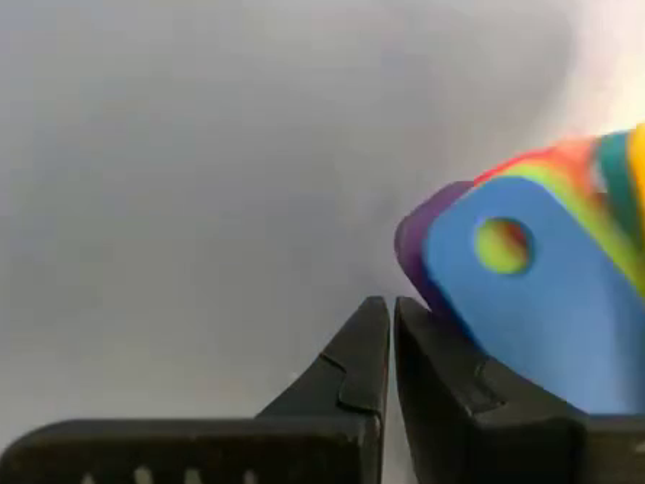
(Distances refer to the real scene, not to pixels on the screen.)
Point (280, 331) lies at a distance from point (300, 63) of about 2.5 inches.
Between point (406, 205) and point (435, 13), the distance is 2.1 inches.
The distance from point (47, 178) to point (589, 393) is 4.3 inches.
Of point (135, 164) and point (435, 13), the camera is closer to point (135, 164).
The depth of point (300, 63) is 4.4 inches.
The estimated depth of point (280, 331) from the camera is 4.3 inches.
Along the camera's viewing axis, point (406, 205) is 4.8 inches out.
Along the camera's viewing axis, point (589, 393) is 3.0 inches out.
